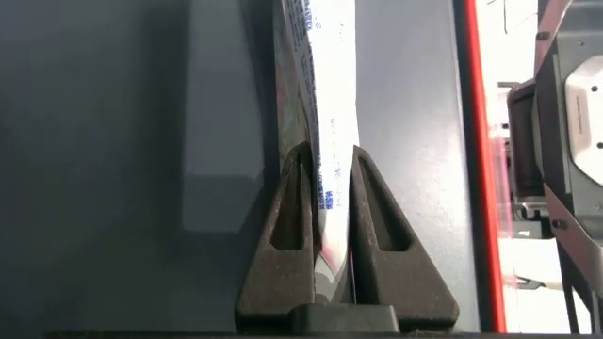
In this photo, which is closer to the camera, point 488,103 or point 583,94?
point 488,103

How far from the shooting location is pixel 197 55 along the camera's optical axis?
6.72 inches

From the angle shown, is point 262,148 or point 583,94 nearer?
point 262,148

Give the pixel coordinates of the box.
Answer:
(330, 94)

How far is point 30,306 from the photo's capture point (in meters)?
0.15

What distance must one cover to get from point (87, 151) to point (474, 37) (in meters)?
0.22

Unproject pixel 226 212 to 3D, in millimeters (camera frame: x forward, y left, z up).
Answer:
(155, 38, -20)

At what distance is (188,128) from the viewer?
0.16 metres

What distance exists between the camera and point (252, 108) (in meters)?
0.16

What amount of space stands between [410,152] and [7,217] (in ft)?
0.70

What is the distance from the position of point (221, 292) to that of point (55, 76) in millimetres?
154

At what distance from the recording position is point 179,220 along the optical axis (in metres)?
0.16

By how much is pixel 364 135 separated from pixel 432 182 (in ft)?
0.13

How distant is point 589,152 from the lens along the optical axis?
0.987 ft

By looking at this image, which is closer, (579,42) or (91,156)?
(91,156)

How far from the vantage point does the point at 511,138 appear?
413 mm

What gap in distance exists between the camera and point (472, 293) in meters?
0.14

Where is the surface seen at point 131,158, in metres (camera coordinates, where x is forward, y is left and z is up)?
(0.164, 0.092, 0.008)
